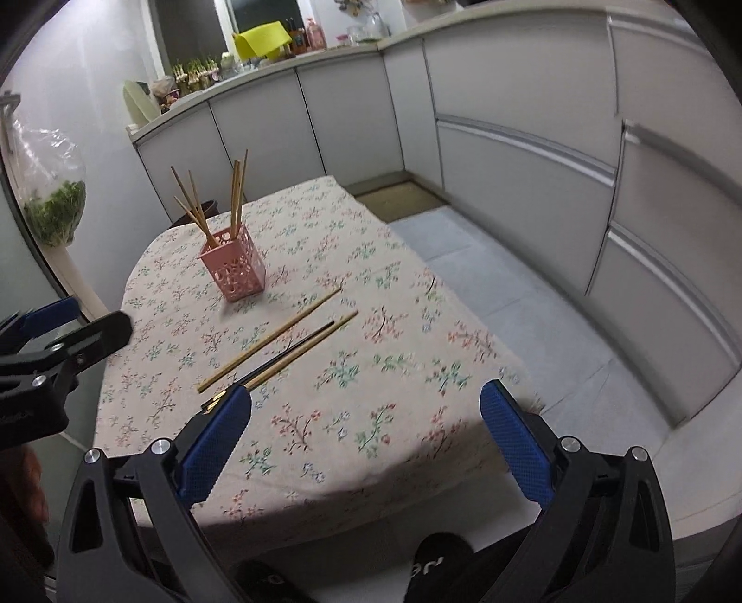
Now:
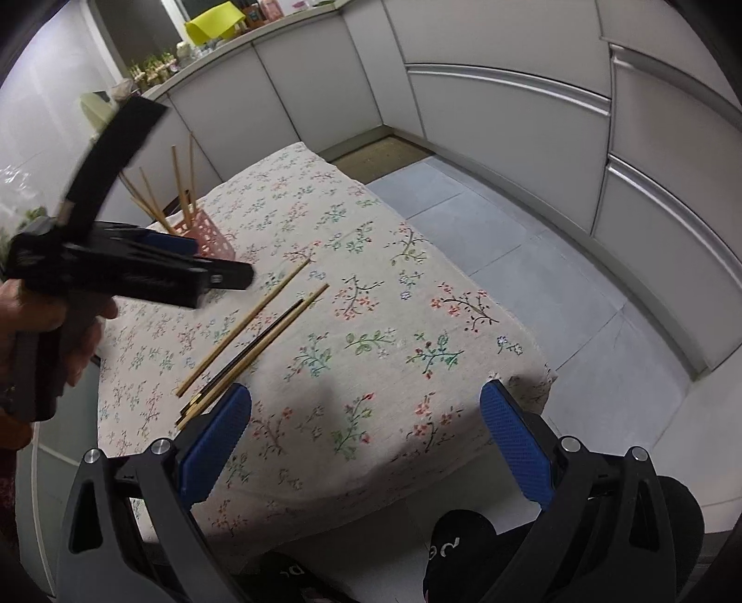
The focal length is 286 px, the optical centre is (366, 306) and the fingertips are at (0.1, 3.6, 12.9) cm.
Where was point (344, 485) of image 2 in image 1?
[362, 480]
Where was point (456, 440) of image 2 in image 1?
[457, 452]
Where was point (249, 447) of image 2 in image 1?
[274, 443]
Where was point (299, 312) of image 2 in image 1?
[330, 332]
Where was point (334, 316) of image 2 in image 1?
[362, 339]
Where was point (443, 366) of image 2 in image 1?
[455, 386]
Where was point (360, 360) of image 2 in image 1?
[385, 376]
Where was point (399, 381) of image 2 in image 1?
[418, 395]
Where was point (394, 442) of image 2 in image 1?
[411, 445]
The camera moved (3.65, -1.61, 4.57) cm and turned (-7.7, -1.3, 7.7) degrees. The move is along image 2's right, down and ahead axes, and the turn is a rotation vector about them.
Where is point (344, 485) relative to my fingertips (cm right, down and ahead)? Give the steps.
In image 1: (362, 480)
Lens distortion: large, but it has little effect on this depth
With the camera's turn undone = (362, 480) rotated by (7.7, 1.3, -7.7) degrees = (388, 430)
Parallax in y = 430 - 485 = -55 px
Pixels from centre = 430 - 306 = 124 px
Depth = (focal length * move down - pixels from centre * move ahead) / parallax = (286 * (-1.61) - 124 * 4.57) / (-55) = (-460.46 - 566.68) / (-55) = -1027.14 / (-55) = 18.7 cm
Right of the camera ~ -1.6 cm
Down from the camera ~ 13.7 cm
From the fingertips = (right, down, depth) - fingertips = (-1.6, 13.7, 18.7) - (0.1, 3.6, 12.9) = (-1.7, 10.1, 5.8) cm
If I closed now, would that point be between the fingertips? no
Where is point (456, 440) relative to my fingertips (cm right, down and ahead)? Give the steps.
In image 1: (457, 452)
Lens distortion: too large to triangulate
Depth by eye ~ 20.0 cm
Right of the camera ~ 7.1 cm
Down from the camera ~ 10.6 cm
From the fingertips = (right, down, depth) - fingertips = (7.1, 10.6, 20.0) - (0.1, 3.6, 12.9) = (7.0, 7.0, 7.1) cm
If I closed now, would that point be between the fingertips? no
